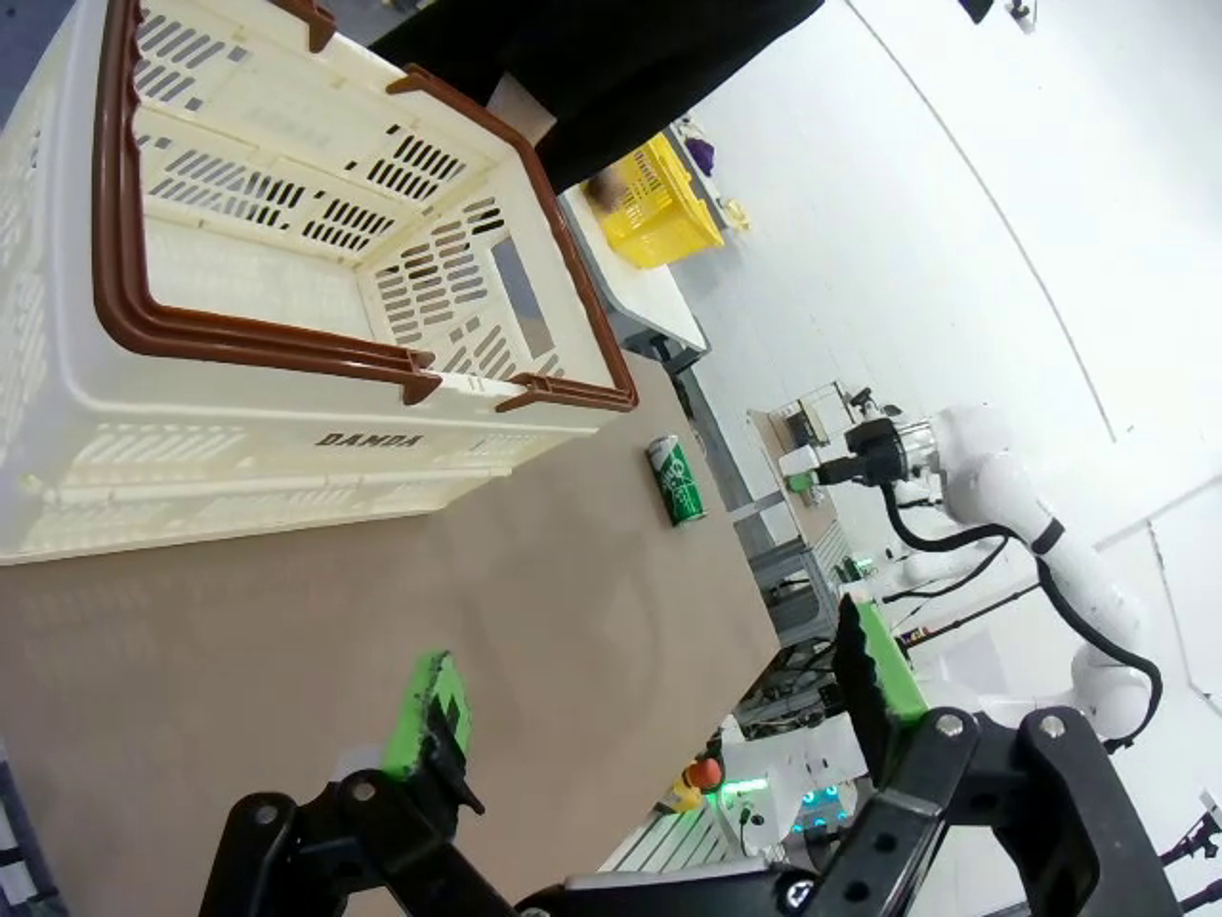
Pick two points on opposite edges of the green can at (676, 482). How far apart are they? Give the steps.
Real size ≈ 13.3 cm
Edge pixels: (660, 437), (690, 520)
Size in pixels = √((690 − 660)² + (520 − 437)²) = 88 px
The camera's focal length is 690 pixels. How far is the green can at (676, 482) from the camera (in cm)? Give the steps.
Depth = focal length × real size / size in pixels = 690 × 13.3 / 88 = 104.3 cm
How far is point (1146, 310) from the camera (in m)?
3.49
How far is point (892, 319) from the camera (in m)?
4.27
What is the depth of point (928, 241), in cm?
409.4
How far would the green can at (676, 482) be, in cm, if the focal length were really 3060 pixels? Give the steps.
Depth = focal length × real size / size in pixels = 3060 × 13.3 / 88 = 462.5 cm
